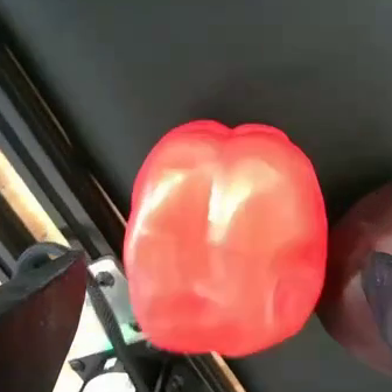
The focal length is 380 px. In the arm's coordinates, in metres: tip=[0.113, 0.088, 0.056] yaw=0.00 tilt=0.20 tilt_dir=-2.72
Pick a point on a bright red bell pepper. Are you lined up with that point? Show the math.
Bright red bell pepper: pixel (227, 255)
Going straight down, the gripper lands at: (229, 252)
Error right in the image ≈ -0.001 m
Error up in the image ≈ -0.001 m
Image right, in the arm's axes = (cos(yaw), sin(yaw)) = (cos(0.00), sin(0.00)) = (1.000, 0.000)
Image up, in the arm's axes = (-sin(yaw), cos(yaw)) = (0.000, 1.000)
Move = error right · image right + error up · image up = -0.001 · (1.000, 0.000) + (-0.001) · (0.000, 1.000) = (-0.001, -0.001) m
Goal = tip + move = (0.113, 0.088) + (-0.001, -0.001) = (0.112, 0.087) m
Length of the move = √((-0.001)² + (-0.001)²) = 0.001 m
Lined up (within 0.02 m)? 0.001 < 0.02, so yes
